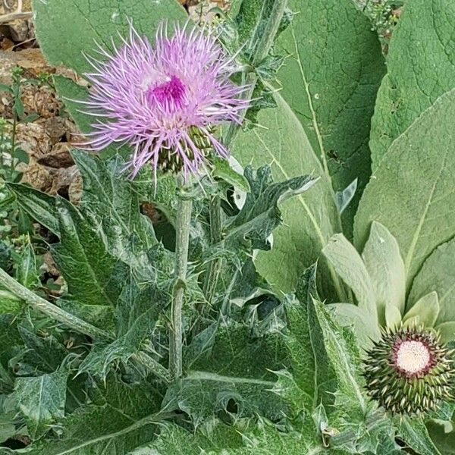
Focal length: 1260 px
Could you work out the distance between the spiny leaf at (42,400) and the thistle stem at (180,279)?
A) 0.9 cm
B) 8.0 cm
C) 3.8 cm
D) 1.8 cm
B
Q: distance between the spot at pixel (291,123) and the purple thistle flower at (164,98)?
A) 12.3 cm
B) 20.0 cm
B
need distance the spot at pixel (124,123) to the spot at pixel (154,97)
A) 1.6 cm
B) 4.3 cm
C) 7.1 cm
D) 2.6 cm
A
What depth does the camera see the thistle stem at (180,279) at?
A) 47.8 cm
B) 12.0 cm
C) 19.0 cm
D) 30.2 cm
A
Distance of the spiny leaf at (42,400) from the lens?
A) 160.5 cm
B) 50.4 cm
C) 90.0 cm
B
